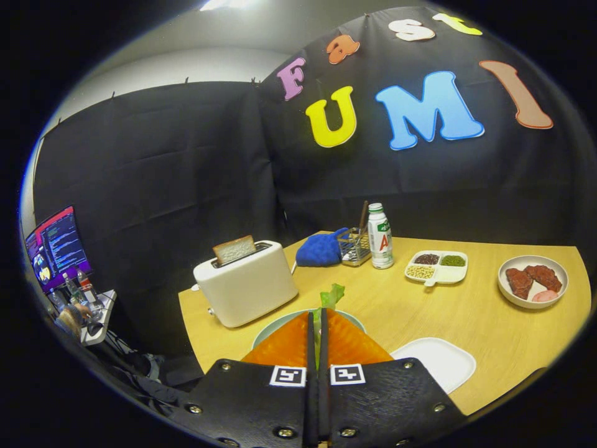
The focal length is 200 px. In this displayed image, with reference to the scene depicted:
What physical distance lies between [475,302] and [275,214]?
48.39 inches

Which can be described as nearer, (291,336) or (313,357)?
(313,357)

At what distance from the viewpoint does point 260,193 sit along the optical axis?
129.9cm

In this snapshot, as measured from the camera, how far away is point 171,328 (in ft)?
2.987

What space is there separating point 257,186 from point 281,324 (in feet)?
3.548

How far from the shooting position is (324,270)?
1.985ft

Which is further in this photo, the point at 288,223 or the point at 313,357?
the point at 288,223

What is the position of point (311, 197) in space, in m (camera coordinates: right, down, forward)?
(0.067, -0.164, 1.091)

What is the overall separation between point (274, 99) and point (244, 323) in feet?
4.613

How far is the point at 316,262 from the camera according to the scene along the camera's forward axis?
0.643 meters

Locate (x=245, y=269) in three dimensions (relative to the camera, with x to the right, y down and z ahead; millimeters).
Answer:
(-112, 107, 405)

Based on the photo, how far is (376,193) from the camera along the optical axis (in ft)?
2.500

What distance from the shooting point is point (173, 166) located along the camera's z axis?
970 millimetres

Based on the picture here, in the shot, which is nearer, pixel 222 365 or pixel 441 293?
pixel 222 365

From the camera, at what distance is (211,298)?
14.56 inches

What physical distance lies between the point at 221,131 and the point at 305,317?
4.478 ft

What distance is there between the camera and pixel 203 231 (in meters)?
1.089

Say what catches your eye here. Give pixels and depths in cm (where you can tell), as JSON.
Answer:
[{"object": "wire caddy", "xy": [353, 246]}, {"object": "leafy greens", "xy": [332, 294]}, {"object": "pale round plate", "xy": [275, 325]}, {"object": "wooden table", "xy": [469, 311], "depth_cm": 25.0}, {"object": "white toaster", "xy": [244, 282], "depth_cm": 40.3}, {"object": "white bottle", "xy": [380, 237], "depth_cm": 51.1}]
